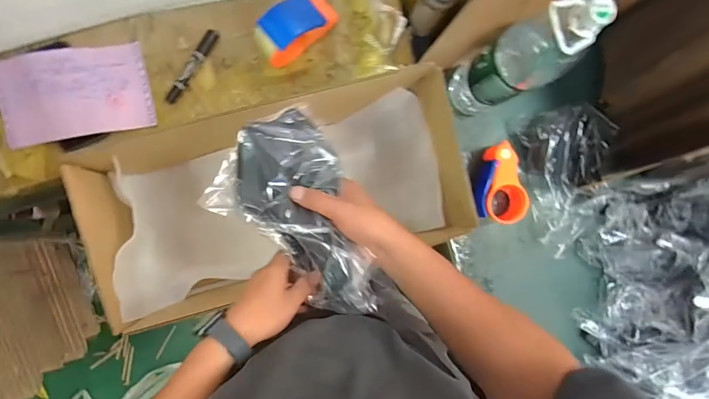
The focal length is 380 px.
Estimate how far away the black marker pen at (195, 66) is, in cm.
65.3
